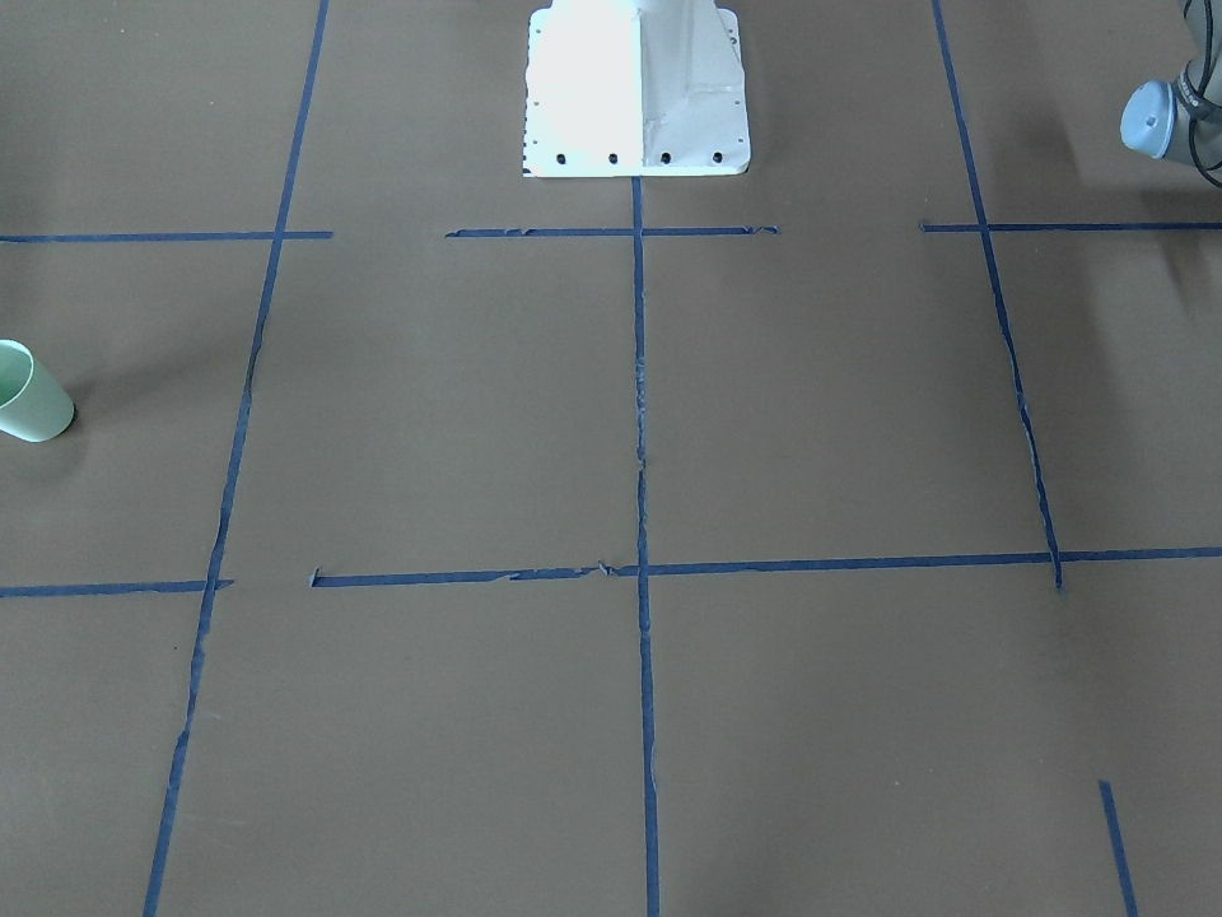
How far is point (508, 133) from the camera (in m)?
1.050
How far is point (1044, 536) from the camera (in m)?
0.871
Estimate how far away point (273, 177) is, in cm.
100.4
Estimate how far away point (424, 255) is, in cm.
97.1
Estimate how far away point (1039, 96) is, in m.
1.117
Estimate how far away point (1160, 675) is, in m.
0.814
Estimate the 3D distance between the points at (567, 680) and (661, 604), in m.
0.110
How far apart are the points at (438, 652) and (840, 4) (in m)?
0.956
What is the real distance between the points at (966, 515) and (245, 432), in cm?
72.4
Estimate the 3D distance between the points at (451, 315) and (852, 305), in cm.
43.6
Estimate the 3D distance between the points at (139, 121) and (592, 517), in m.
0.734
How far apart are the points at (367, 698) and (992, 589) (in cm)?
58.5
